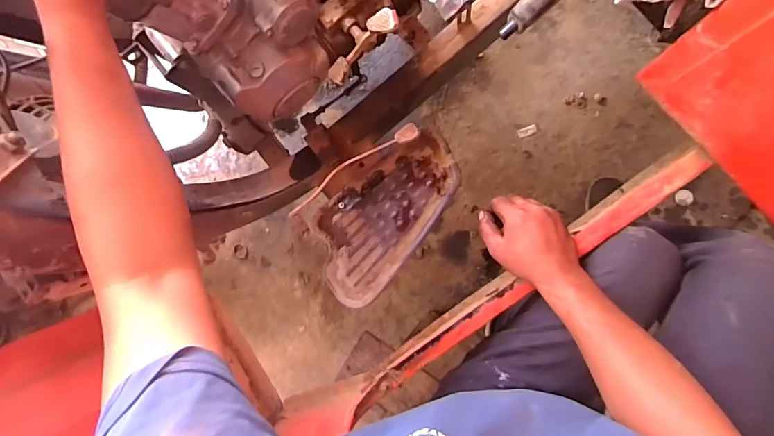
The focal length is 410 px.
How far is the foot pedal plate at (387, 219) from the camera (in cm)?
71.0
